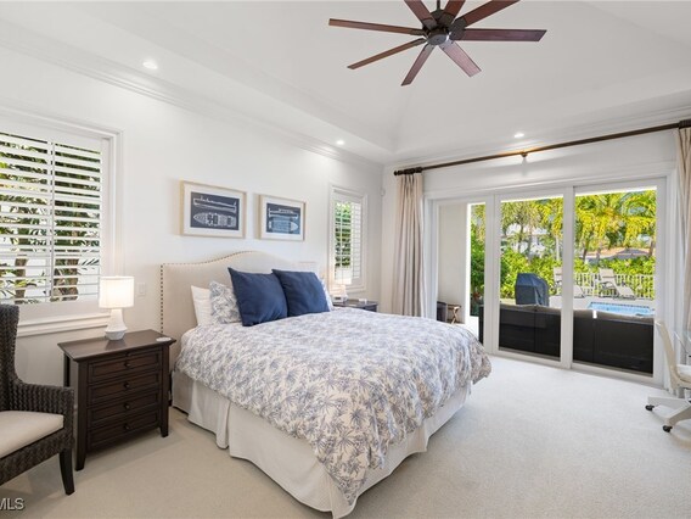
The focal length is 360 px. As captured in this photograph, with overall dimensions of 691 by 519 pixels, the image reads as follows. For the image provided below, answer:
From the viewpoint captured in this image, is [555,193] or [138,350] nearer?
[138,350]

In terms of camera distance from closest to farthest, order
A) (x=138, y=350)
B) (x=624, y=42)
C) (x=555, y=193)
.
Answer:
(x=138, y=350), (x=624, y=42), (x=555, y=193)

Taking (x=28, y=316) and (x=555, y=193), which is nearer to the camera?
(x=28, y=316)

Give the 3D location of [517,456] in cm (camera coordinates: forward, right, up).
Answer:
(254, 118, -135)

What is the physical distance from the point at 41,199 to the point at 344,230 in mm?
3552

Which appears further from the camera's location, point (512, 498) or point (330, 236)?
point (330, 236)

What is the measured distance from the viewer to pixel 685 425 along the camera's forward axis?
10.1ft

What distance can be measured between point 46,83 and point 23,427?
7.86ft

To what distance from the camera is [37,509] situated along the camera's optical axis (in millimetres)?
1831

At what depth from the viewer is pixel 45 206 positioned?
103 inches

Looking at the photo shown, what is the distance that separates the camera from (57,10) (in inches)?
88.9

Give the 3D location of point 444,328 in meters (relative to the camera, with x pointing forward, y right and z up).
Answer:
(3.07, 0.83, -0.58)

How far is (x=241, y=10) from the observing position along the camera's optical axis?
2996 millimetres

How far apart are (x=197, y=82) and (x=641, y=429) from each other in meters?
4.74

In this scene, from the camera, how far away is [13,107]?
8.07 ft

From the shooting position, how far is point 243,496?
2022 millimetres

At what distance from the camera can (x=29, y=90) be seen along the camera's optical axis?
8.26 ft

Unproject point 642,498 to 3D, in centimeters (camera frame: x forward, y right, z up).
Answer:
(213, 169, -137)

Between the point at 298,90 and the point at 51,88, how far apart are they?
214 centimetres

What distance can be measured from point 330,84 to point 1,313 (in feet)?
11.6

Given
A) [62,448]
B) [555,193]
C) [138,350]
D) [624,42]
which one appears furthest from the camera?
[555,193]

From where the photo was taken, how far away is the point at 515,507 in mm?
2024

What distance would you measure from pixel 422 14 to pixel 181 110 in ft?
7.77
